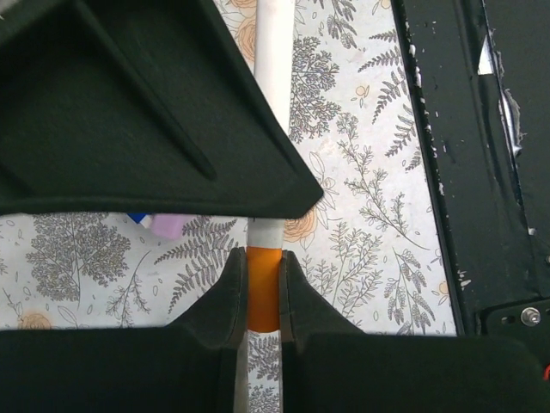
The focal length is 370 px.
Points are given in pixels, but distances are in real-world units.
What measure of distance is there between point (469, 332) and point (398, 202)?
12.1 cm

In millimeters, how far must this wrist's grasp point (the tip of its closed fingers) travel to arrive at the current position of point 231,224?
159

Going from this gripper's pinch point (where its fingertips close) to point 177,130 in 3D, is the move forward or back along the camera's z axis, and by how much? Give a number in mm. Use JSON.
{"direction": "back", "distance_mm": 60}

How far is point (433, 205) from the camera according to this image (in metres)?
0.300

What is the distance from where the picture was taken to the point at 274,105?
12.3 centimetres

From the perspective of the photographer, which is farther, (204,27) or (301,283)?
(301,283)

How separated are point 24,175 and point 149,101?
31 millimetres

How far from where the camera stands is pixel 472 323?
30.0 cm

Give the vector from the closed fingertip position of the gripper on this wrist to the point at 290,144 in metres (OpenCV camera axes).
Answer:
(0.007, -0.038, -0.044)

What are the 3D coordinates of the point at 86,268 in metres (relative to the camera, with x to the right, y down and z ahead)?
(-0.159, 0.053, 0.308)

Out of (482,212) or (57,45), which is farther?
(482,212)

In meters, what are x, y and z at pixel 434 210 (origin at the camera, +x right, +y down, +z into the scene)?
(0.129, 0.003, 0.300)

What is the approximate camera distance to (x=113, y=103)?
86 mm

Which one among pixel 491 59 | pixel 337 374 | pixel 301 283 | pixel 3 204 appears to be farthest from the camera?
pixel 491 59

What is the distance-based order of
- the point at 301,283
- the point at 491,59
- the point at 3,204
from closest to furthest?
the point at 3,204 → the point at 301,283 → the point at 491,59

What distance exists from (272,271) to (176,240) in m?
0.195

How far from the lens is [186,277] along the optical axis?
30.6 cm

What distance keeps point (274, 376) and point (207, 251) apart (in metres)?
0.118

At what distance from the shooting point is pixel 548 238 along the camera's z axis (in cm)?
29.4

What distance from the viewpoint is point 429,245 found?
301 mm

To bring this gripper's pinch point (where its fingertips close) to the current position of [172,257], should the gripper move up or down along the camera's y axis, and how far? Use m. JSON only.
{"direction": "down", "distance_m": 0.022}

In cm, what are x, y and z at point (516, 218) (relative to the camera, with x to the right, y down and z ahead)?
(19.4, 0.9, 29.6)

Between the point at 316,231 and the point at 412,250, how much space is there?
79 millimetres

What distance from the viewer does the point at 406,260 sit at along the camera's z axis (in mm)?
301

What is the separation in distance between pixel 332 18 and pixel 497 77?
14.0 cm

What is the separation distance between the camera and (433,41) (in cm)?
29.6
